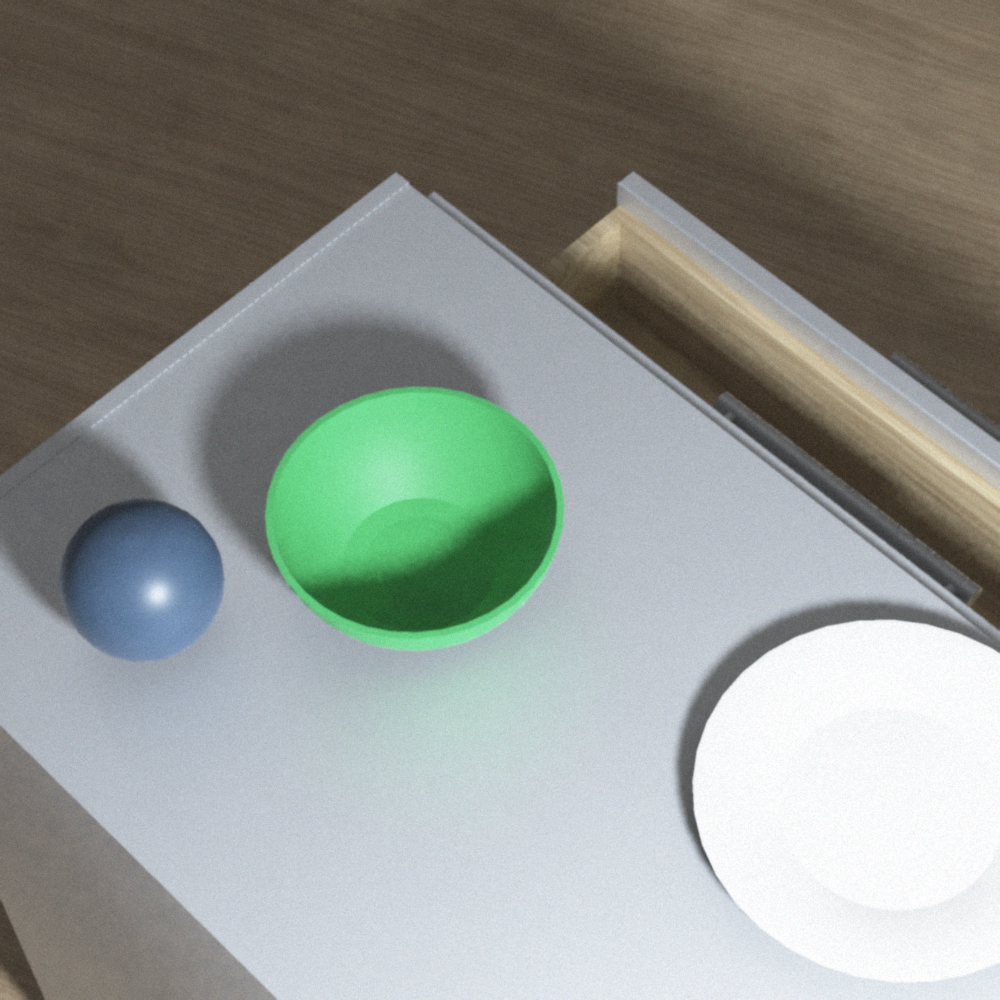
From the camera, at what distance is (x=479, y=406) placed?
1.110 metres

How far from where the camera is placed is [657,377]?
1.186 meters

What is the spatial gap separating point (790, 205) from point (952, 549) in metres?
0.613

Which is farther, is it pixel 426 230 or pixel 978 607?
pixel 978 607

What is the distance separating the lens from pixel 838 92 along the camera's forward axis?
1972 mm

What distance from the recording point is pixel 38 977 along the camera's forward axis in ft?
4.823

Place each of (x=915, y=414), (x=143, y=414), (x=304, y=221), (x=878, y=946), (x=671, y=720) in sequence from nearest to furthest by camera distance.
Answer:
(x=878, y=946) < (x=671, y=720) < (x=143, y=414) < (x=915, y=414) < (x=304, y=221)

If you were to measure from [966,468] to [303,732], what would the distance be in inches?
15.79

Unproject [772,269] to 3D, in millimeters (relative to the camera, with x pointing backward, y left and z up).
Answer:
(-1882, -196, 166)

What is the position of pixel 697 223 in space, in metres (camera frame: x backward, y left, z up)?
(-1.369, -0.103, 0.145)

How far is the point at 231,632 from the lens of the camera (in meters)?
1.106

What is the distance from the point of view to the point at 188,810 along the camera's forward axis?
1.061m

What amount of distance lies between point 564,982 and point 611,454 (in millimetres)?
248

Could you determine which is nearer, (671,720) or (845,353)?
(671,720)

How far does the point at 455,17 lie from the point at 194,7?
204 millimetres

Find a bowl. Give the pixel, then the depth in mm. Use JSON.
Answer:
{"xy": [415, 517], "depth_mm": 1131}

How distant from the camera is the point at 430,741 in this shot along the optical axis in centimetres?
107.6

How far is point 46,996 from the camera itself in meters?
1.494
